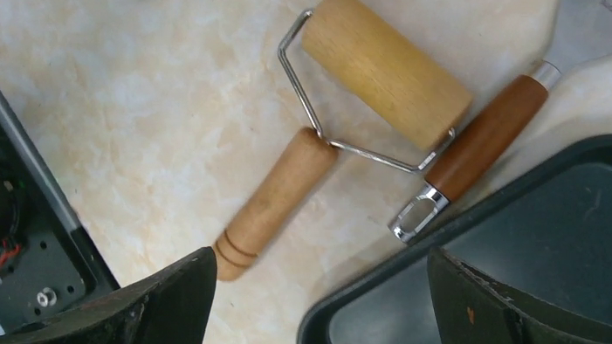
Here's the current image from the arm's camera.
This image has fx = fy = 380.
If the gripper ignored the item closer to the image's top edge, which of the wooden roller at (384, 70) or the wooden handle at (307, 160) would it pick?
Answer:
the wooden handle
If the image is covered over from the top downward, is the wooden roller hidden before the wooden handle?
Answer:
yes
